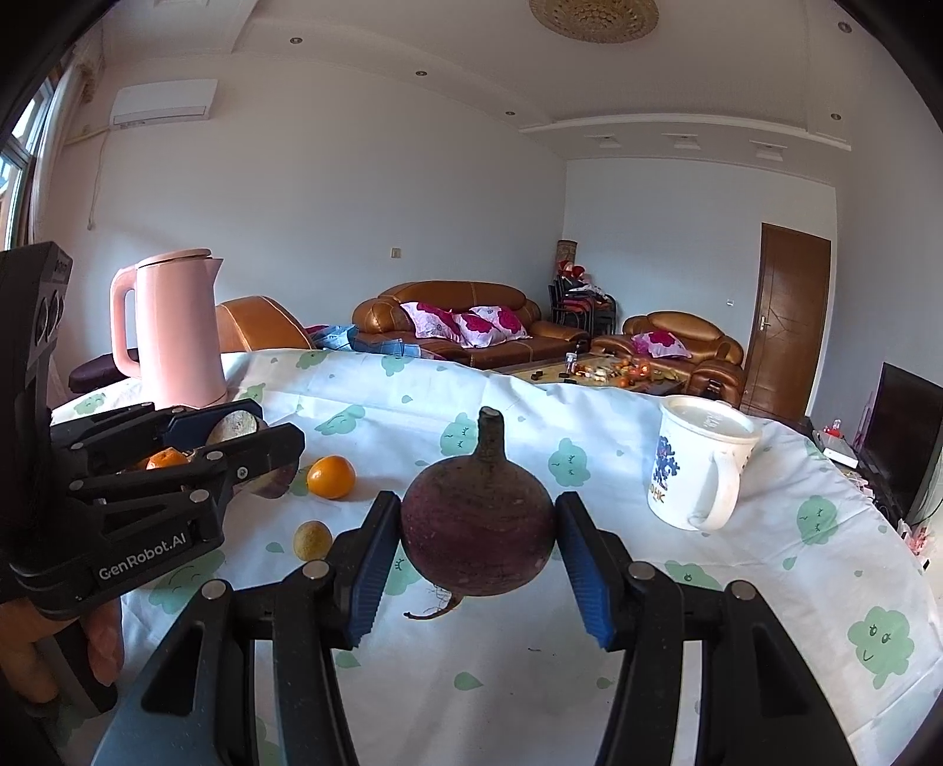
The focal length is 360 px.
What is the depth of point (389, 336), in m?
2.40
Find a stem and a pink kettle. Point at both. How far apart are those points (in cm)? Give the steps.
Stem: at (489, 451), depth ≈ 10.9 cm
Pink kettle: at (178, 368), depth ≈ 35.7 cm
Difference in the image plane ≈ 40.3 cm
Depth difference = 35.7 − 10.9 = 24.8 cm
Straight-line distance = √(difference in the image plane² + depth difference²) = √(40.3² + 24.8²) = 47.3 cm
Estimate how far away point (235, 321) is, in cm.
122.0
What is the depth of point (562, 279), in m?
4.07
